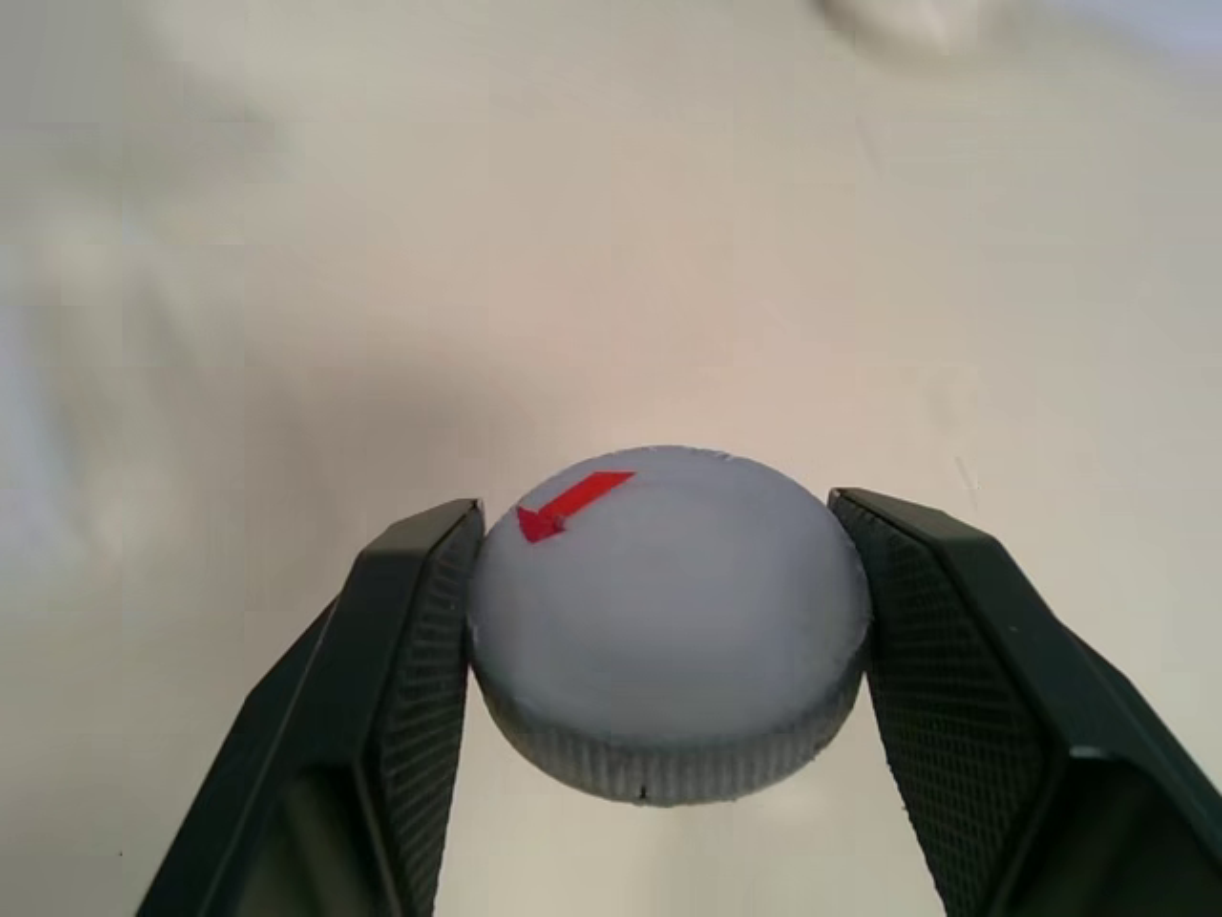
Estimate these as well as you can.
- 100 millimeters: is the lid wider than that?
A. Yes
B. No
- B
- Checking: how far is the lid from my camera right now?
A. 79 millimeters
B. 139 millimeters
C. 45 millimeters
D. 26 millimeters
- A
